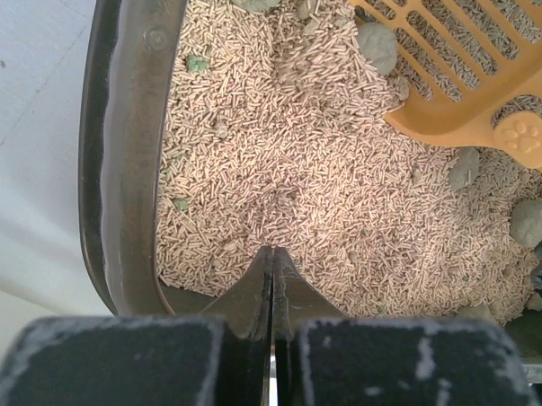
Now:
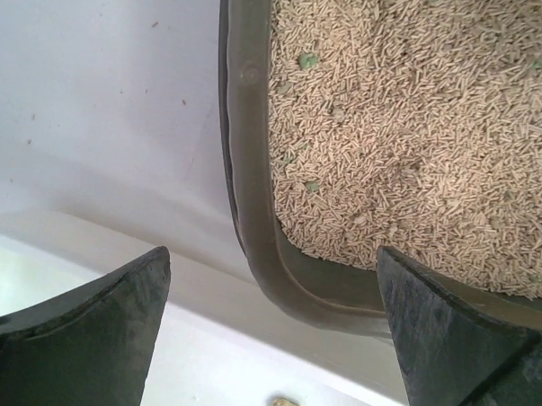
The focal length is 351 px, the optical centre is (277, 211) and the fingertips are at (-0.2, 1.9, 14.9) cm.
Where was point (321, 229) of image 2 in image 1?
[186, 254]
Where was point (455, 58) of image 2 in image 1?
[337, 101]
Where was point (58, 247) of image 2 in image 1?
out of view
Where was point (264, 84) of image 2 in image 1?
[172, 55]
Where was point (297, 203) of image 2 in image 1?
[161, 221]
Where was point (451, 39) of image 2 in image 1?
[336, 84]
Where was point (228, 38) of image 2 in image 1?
out of view
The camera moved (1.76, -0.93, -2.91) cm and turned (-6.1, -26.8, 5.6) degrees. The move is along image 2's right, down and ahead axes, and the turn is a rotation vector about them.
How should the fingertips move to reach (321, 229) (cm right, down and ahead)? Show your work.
Same point in image 1: (186, 254)
Lens distortion: small
With the camera's turn undone = (186, 254) rotated by (6.1, 26.8, -5.6) degrees = (356, 216)
Disparity in x = 356 − 321 = 35 px
Pixels from centre = 356 − 277 = 79 px
Depth = (focal length × move right − pixels from centre × move ahead) / disparity = (351 × 1.76 − 79 × (-2.91)) / 35 = (617.76 − (-229.89)) / 35 = 847.65 / 35 = 24.2 cm
Right of the camera = (x − centre x) × depth / focal length = (321 − 277) × 24.2 / 351 = 3.0 cm
Down from the camera = (y − centre y) × depth / focal length = (229 − 211) × 24.2 / 351 = 1.2 cm
From the fingertips = (right, down, depth) − fingertips = (3.0, 1.2, 24.2) − (-0.2, 1.9, 14.9) = (3.2, -0.7, 9.3) cm
Between the fingers? no
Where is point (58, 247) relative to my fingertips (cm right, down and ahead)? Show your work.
Same point in image 1: out of view, so can't triangulate
Depth ≈ 22.4 cm
Right of the camera = (x − centre x) × depth / focal length = (58 − 277) × 22.4 / 351 = -14.0 cm
Down from the camera = (y − centre y) × depth / focal length = (247 − 211) × 22.4 / 351 = 2.3 cm
From the fingertips = (right, down, depth) − fingertips = (-14.0, 2.3, 22.4) − (-0.2, 1.9, 14.9) = (-13.8, 0.4, 7.5) cm
Between the fingers? no
